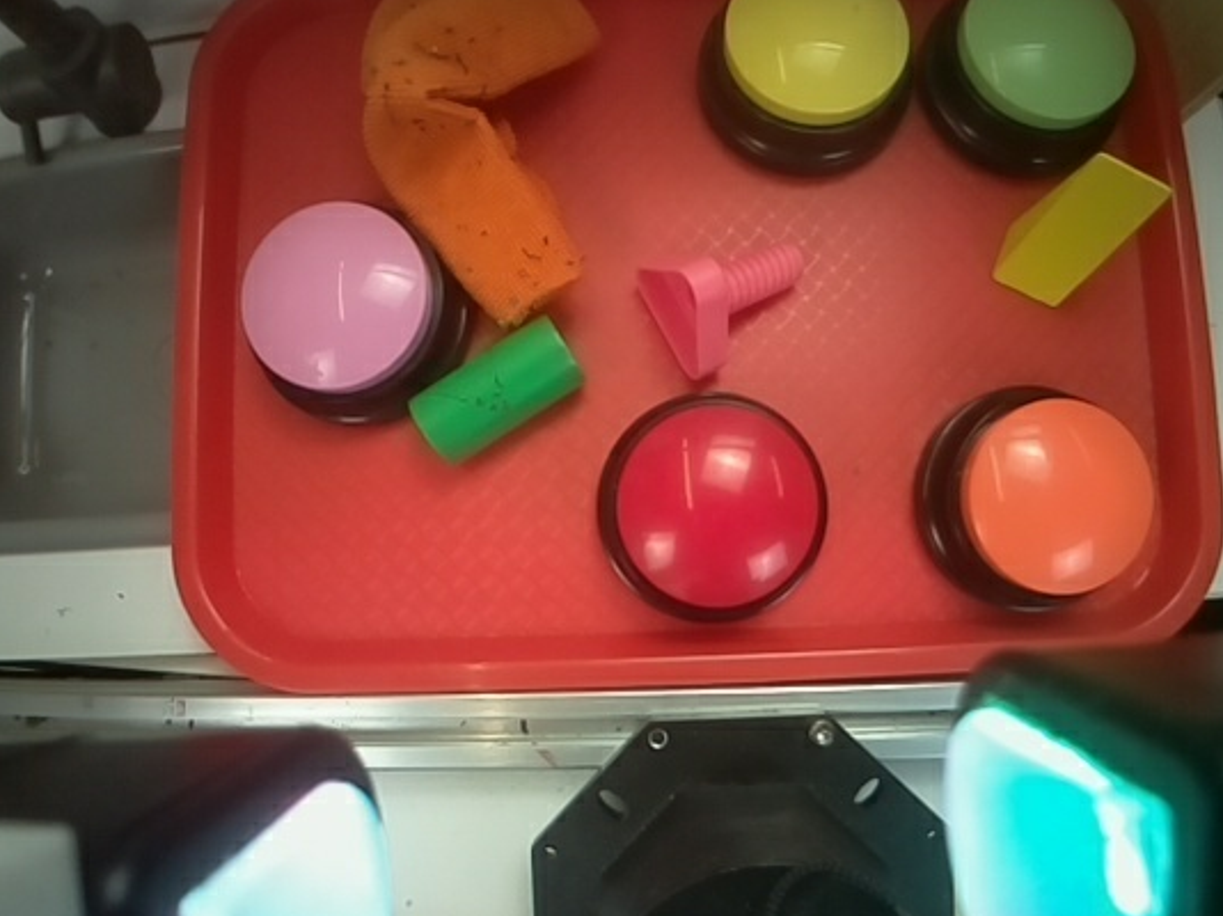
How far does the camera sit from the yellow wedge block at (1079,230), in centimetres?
It's 27.5 centimetres away.
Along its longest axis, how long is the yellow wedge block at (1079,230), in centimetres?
It measures roughly 6.6 centimetres.
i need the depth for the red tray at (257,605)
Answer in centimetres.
I'd estimate 30.0 centimetres.
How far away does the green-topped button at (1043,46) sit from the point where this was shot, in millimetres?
It's 281 millimetres away.
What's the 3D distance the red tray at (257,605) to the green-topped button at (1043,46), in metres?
The distance is about 0.383 metres.
